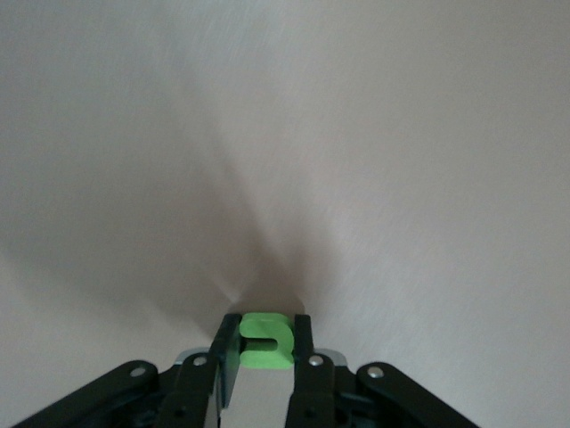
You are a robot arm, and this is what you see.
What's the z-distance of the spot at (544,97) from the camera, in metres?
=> 0.151m.
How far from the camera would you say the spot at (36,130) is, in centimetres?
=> 13.6cm.
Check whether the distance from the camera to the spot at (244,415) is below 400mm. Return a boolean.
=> True
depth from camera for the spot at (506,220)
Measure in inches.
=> 6.3in.
